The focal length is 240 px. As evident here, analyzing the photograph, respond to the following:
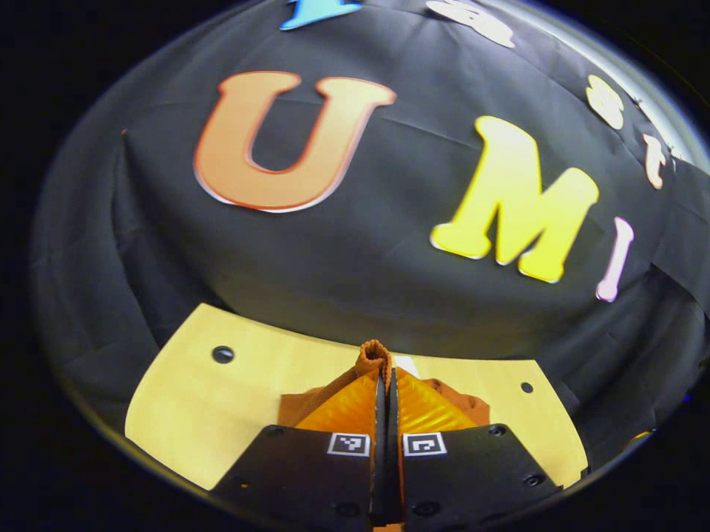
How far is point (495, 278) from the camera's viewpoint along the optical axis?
41.6cm

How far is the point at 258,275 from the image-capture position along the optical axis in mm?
448

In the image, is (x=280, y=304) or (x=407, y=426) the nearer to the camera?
(x=407, y=426)

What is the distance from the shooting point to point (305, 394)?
393mm

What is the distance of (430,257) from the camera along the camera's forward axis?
15.83 inches

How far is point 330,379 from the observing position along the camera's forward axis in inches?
18.16

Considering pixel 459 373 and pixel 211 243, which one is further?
pixel 459 373

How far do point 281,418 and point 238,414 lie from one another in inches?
3.39

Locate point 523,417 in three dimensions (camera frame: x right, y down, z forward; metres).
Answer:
(0.415, 0.455, 0.369)

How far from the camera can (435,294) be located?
44.2 centimetres

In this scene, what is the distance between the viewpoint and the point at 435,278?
422mm

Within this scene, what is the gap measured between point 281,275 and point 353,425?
39.5 centimetres

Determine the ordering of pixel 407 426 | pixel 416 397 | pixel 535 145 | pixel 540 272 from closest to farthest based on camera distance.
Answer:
pixel 407 426, pixel 416 397, pixel 535 145, pixel 540 272

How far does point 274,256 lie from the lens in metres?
0.415

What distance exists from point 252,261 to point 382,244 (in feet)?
0.815

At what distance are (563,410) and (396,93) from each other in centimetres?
100.0

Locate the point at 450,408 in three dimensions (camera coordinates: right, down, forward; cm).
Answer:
(4.0, 7.2, 8.1)
